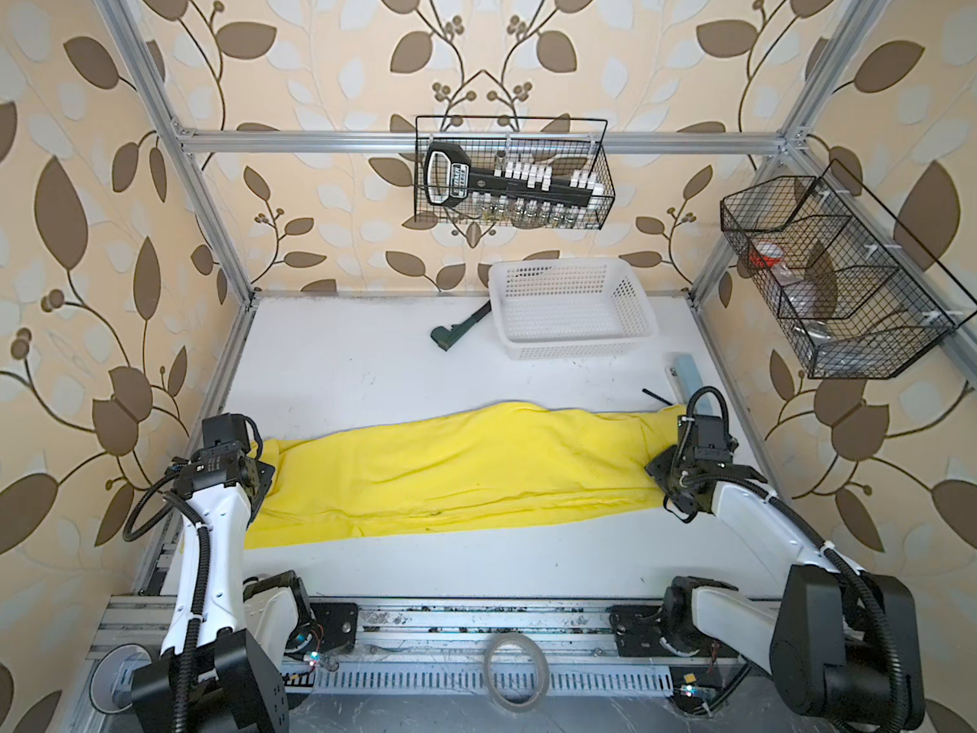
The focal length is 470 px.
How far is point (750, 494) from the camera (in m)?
0.58
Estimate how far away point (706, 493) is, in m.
0.63
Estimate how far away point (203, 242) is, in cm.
109.4
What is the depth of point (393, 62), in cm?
84.1
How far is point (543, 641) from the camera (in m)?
0.75
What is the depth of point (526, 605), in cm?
78.5
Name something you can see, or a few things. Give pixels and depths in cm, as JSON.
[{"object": "white plastic laundry basket", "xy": [568, 308], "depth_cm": 120.7}, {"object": "red item in basket", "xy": [755, 257], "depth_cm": 83.7}, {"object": "black tool in basket", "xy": [451, 178], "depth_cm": 86.6}, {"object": "dark green pipe wrench", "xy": [444, 337], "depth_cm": 112.8}, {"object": "clear tape roll", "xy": [543, 669], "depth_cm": 68.6}]
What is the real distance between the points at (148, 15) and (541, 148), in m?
0.72
